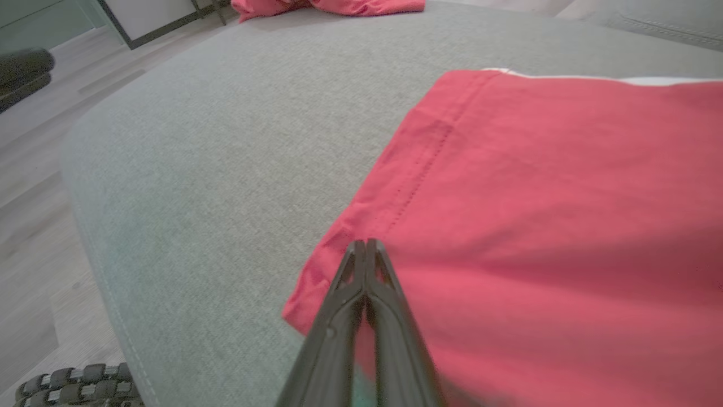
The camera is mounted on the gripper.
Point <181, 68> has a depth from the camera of 13 inches.
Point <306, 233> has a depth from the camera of 6 inches.
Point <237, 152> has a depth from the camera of 8 inches.
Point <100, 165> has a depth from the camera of 10 inches.
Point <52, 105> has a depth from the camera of 51 inches.
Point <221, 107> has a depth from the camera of 10 inches.
